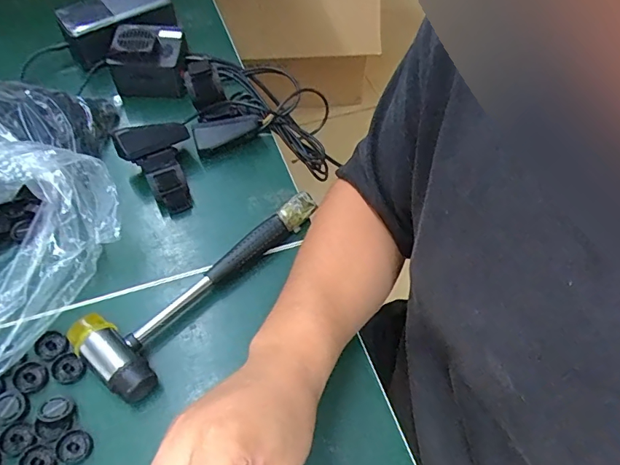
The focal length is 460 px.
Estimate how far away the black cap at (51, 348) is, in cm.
39.4
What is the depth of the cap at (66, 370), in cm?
38.9
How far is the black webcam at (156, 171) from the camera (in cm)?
47.4
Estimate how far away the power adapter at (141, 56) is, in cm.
54.3
